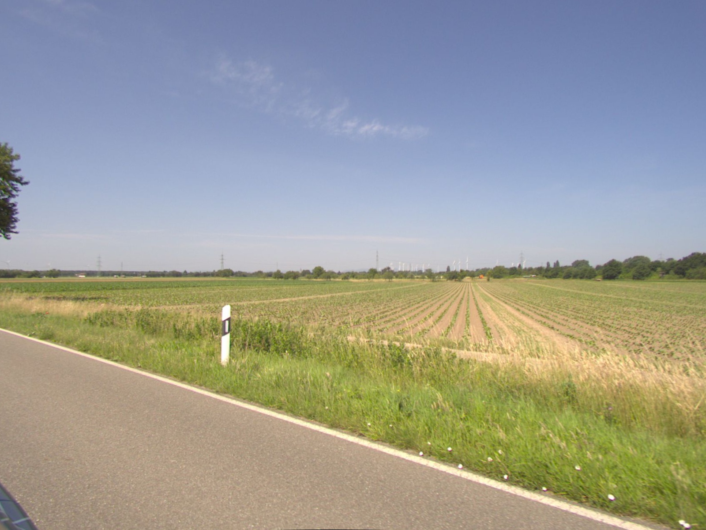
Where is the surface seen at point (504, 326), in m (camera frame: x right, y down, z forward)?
(7.95, 3.13, 23.52)

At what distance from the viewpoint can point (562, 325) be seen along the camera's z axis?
23658mm

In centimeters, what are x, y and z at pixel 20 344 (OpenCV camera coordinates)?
(-727, 168, 933)

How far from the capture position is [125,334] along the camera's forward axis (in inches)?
438

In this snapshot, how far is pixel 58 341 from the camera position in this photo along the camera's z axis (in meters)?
9.68

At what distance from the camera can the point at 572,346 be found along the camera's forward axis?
48.9 feet

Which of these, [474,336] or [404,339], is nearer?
[404,339]

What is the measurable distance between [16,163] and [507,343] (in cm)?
3842

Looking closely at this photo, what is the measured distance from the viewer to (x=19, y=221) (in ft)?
104

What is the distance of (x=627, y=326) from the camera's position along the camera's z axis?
24913mm

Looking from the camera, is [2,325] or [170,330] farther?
[2,325]

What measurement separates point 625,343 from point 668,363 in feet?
16.9

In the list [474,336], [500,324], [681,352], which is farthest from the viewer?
[500,324]

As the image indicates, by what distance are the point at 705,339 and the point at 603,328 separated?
12.8 feet

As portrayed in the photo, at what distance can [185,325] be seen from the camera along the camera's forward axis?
1108 centimetres

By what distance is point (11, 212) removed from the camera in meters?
31.3

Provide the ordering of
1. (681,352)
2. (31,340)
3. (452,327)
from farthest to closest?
1. (452,327)
2. (681,352)
3. (31,340)

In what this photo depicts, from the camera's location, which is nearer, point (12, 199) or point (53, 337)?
point (53, 337)

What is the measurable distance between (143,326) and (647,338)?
19008 millimetres

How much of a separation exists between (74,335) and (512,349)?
12027 mm

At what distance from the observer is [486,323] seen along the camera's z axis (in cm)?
2566

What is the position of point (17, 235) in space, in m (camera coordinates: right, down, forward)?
(-24.59, -2.11, 31.27)

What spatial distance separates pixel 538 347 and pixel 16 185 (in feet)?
128
